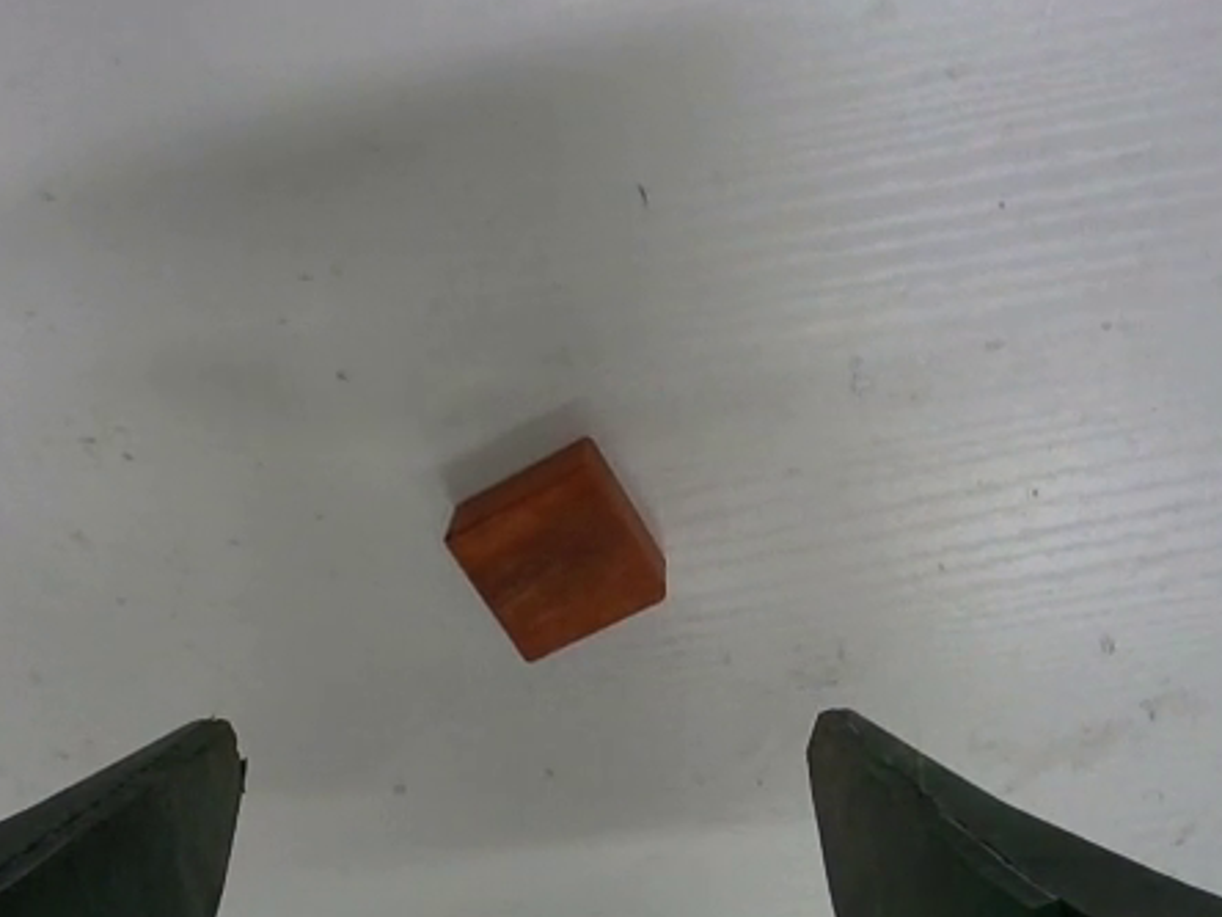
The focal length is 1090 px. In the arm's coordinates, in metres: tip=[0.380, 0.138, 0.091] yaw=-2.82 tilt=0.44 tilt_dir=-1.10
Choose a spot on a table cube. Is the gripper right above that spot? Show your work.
Table cube: at (557, 549)
Going straight down, the gripper lands at: (552, 589)
Gap right in the image ≈ 0.001 m
Gap up in the image ≈ 0.007 m
Image right, in the arm's axes = (cos(yaw), sin(yaw)) = (cos(-2.82), sin(-2.82)) = (-0.949, -0.316)
Image up, in the arm's axes = (-sin(yaw), cos(yaw)) = (0.316, -0.949)
Move = gap right * image right + gap up * image up = 0.001 * (-0.949, -0.316) + 0.007 * (0.316, -0.949) = (0.001, -0.007) m
Goal = tip + move = (0.380, 0.138) + (0.001, -0.007) = (0.381, 0.131) m
Length of the move = sqrt(0.001^2 + (-0.007)^2) = 0.007 m
Lined up (within 0.02 m)? 0.007 < 0.02, so yes
